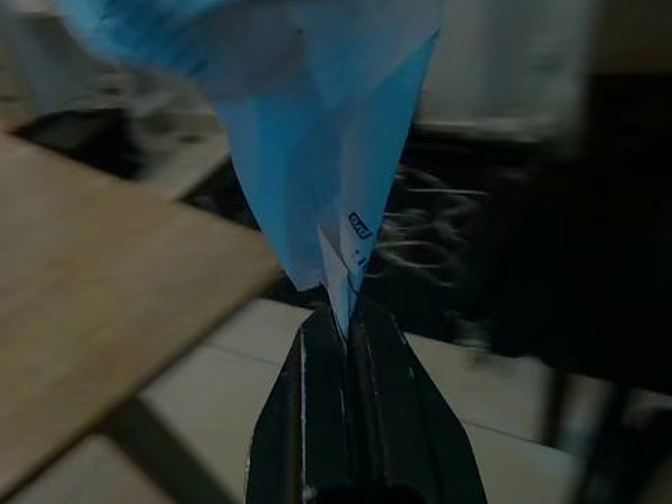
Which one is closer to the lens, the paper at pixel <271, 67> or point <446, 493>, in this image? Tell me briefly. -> Point <446, 493>, it seems.
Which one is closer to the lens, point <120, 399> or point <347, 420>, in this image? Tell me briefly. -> Point <347, 420>, it seems.
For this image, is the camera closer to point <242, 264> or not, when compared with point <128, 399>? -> no
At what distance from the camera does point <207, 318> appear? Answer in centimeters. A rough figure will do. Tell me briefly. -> Estimated at 37 cm.
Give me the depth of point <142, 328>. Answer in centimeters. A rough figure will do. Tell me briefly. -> Around 37 cm.
